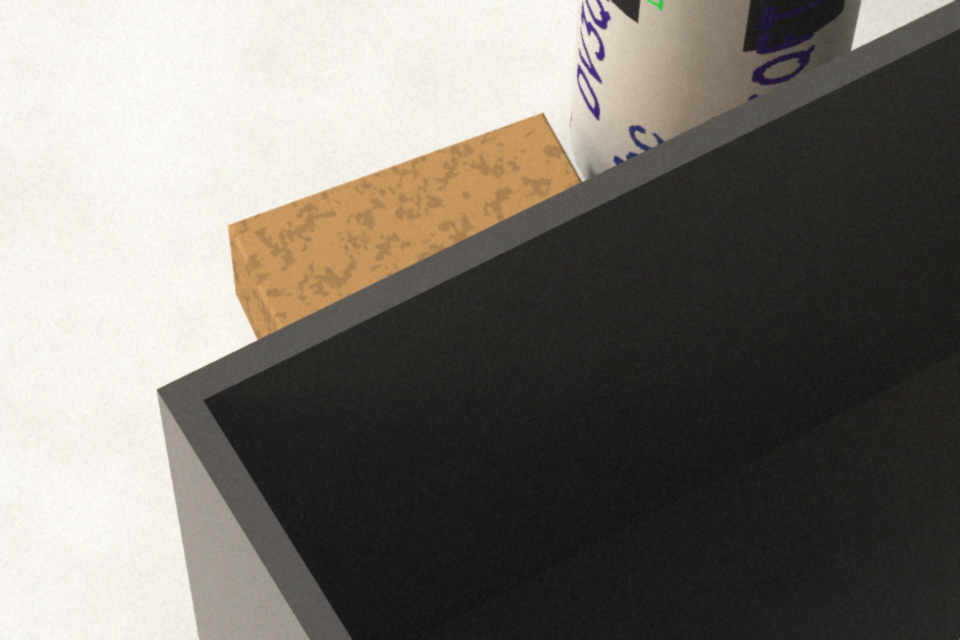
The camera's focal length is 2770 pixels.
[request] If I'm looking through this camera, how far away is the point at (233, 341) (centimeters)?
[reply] 54.2 cm
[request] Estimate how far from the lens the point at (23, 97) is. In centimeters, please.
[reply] 57.2 cm
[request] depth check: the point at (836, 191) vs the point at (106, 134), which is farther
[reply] the point at (106, 134)
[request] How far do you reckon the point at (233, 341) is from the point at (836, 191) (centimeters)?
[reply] 14.0 cm
